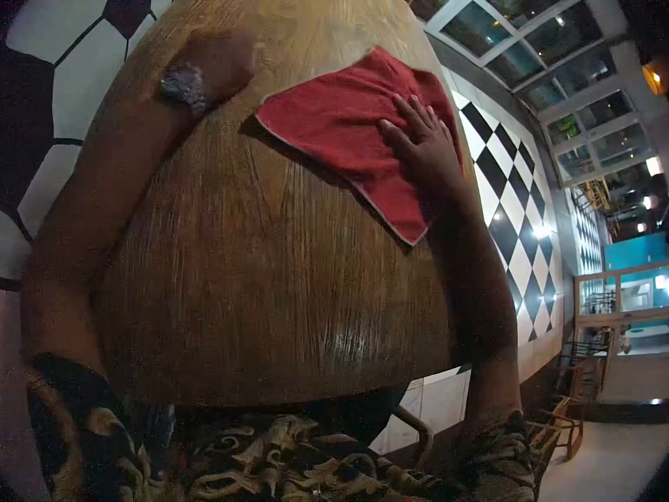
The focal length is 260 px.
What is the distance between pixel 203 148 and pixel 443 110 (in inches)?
16.04

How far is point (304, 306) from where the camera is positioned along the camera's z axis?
27.0cm

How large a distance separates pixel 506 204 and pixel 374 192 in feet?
6.53

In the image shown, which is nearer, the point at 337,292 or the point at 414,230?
the point at 337,292

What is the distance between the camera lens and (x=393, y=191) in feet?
1.10

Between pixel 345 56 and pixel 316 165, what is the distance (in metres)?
0.25

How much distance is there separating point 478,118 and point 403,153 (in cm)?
215.9

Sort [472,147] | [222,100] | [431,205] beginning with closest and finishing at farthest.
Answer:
[222,100]
[431,205]
[472,147]

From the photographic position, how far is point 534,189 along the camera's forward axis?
2.06m

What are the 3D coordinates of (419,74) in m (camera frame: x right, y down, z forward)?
(0.172, -0.352, 0.403)

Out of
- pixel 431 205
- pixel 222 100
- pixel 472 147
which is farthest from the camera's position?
pixel 472 147

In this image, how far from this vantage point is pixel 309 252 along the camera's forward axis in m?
0.28

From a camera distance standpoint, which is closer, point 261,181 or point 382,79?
point 261,181

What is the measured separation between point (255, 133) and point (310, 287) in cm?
19.7

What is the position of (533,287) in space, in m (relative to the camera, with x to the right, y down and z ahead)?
(1.762, 0.309, 1.744)

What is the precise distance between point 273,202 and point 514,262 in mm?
2002

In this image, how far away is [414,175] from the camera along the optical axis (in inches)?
13.59

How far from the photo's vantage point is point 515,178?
74.79 inches

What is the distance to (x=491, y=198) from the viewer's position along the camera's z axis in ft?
5.29

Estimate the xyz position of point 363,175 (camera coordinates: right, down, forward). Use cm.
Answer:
(3.8, -9.8, 32.2)

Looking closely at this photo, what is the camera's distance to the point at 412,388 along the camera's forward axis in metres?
1.18

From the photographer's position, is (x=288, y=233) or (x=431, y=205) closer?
(x=288, y=233)

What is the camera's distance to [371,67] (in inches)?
14.50
